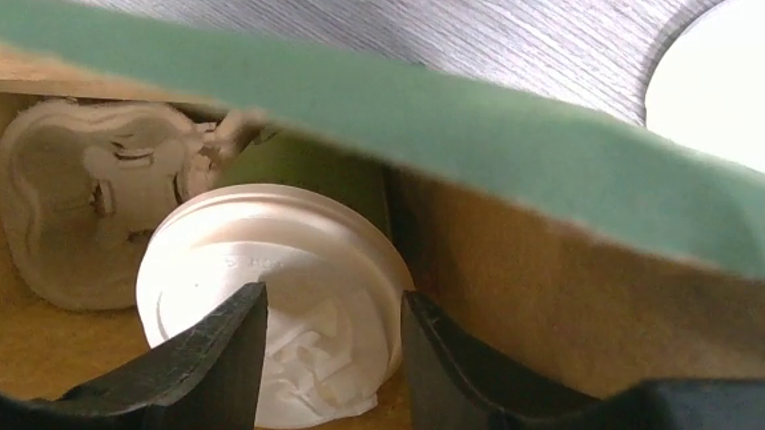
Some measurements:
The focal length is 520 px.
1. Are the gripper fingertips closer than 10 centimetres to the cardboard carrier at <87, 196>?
nope
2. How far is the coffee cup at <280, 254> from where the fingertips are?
2.1 centimetres
